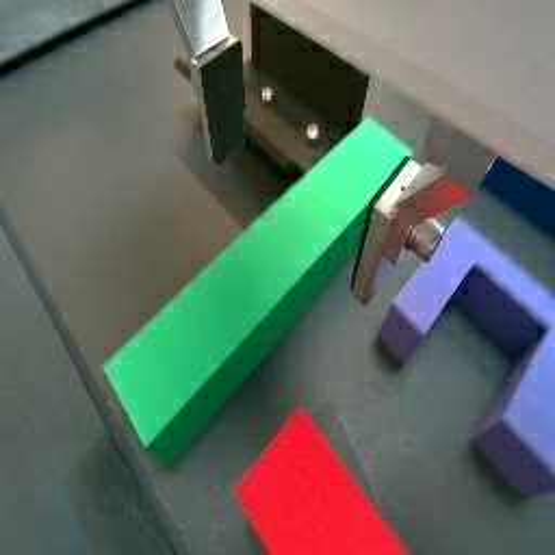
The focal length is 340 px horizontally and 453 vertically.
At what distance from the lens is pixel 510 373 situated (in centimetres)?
18.8

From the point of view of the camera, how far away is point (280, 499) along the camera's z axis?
0.10 meters

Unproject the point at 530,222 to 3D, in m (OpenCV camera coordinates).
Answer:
(0.187, -0.030, 0.242)

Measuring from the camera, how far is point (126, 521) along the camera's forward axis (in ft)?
0.48

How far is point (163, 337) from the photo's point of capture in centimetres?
16.1

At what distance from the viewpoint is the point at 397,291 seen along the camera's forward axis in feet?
0.71

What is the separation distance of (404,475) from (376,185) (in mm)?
122

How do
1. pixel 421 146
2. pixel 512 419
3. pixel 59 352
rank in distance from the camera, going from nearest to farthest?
pixel 512 419, pixel 59 352, pixel 421 146

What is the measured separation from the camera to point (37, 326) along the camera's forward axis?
0.19 metres

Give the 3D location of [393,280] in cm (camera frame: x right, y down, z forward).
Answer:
(8.0, 0.2, 22.0)

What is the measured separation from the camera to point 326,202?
0.649 feet

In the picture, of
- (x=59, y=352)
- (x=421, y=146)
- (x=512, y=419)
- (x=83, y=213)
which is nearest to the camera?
(x=512, y=419)

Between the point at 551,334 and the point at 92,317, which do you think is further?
the point at 92,317

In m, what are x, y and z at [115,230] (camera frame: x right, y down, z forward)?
(-0.108, -0.024, 0.235)

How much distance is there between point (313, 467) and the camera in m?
0.11

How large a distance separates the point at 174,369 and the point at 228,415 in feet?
0.14

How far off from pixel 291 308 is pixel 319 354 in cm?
2.8

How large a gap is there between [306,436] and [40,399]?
0.13m

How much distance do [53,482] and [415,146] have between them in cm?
28.7

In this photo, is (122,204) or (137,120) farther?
(137,120)

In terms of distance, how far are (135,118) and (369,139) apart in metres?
0.19

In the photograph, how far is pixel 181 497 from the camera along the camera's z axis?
16.6 centimetres

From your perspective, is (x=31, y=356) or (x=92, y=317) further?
(x=92, y=317)
